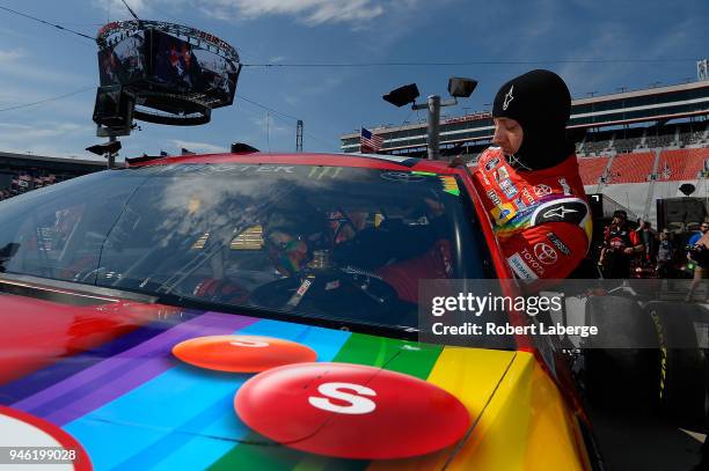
distance camera to the man in black balaclava @ (534,179): 2.19 m.
camera proximity the black tire @ (679,362) vs the car roof: The car roof.
the spot at pixel (506,348) camera range: 1.34 m.
the man in black balaclava @ (534,179) / the car roof @ (302,160) distance: 0.88 m.
real distance the spot at pixel (145,255) to the spot at pixel (506,348): 1.02 m.
how much farther the spot at pixel (68,220) is than the spot at pixel (474,229): 0.34 m.
range to the spot at pixel (145,255): 1.66 m.
